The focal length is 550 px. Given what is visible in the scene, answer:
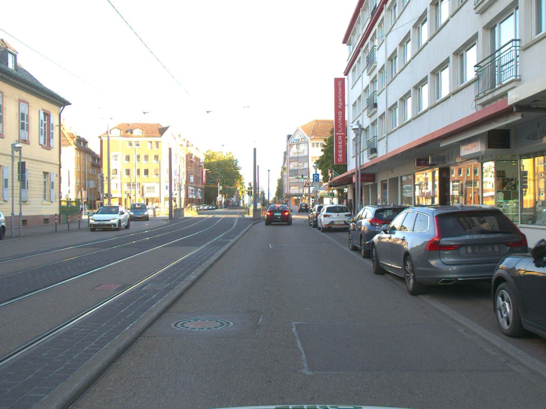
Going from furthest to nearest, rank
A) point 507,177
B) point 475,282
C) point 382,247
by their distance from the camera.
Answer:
1. point 507,177
2. point 382,247
3. point 475,282

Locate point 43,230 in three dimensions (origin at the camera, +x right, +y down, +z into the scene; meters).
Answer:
(-14.18, 1.53, 34.51)

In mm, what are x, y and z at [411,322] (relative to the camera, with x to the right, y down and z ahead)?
(1842, 1498, 7271)

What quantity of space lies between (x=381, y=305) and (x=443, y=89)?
53.9ft

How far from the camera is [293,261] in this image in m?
15.0

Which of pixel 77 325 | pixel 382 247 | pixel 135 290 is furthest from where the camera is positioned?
pixel 382 247

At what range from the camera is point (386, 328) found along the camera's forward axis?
6.95 m

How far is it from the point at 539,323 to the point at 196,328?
4.00 m

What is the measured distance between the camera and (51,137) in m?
40.7

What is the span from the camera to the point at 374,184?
38420 millimetres

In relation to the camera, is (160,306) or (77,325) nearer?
(77,325)

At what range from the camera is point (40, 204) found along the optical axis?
3882 cm

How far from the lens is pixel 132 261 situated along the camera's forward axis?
14254mm

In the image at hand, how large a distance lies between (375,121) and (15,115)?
76.1 ft

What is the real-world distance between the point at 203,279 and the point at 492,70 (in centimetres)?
1192

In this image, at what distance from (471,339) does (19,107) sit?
35382 mm

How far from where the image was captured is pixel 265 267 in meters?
13.7

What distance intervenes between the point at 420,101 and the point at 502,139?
11960mm

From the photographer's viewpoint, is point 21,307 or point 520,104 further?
point 520,104

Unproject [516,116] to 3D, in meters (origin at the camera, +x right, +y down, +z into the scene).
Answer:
(5.40, -1.87, 12.05)

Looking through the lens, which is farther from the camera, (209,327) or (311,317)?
(311,317)

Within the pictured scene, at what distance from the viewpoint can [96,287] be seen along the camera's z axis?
978 cm

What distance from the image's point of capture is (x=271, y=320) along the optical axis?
7415mm
